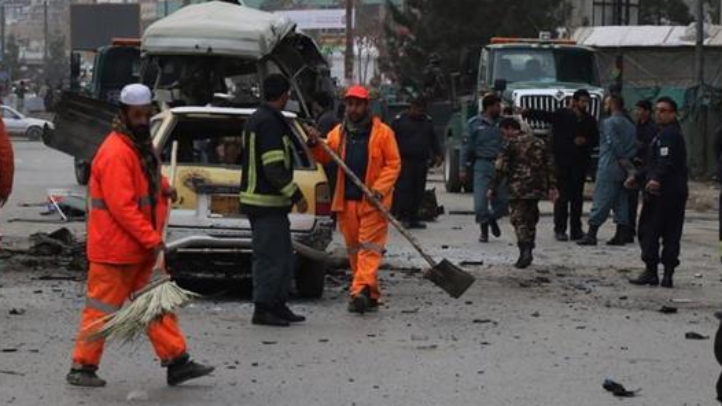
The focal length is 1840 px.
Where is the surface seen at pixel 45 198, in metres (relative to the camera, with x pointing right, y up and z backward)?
(-4.87, 0.07, -28.41)

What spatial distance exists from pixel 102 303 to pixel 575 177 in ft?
39.0

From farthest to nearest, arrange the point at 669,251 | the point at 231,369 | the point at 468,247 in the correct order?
the point at 468,247 → the point at 669,251 → the point at 231,369

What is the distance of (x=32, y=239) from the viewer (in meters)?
17.9

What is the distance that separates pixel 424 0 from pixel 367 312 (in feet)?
159

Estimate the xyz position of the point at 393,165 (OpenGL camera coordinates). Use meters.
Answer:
(0.24, 0.28, -13.76)

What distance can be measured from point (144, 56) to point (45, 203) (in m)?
2.61

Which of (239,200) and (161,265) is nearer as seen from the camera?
(161,265)

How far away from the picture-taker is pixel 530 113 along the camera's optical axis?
20.2 metres

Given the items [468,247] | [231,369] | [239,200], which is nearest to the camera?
[231,369]

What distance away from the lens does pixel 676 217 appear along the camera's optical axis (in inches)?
618

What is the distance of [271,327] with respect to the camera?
12497 mm

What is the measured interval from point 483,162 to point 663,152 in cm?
558

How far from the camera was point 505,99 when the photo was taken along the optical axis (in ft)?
103

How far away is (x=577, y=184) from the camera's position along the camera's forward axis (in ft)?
69.3

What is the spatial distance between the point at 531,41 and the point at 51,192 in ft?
38.9

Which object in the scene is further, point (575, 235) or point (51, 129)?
point (575, 235)

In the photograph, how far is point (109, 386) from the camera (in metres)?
9.97

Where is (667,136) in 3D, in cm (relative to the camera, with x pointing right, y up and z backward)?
(263, 57, -1578)

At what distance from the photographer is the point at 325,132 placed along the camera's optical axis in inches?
859

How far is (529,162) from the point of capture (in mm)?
18130

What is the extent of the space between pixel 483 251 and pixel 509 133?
137 cm

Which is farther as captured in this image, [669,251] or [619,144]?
[619,144]
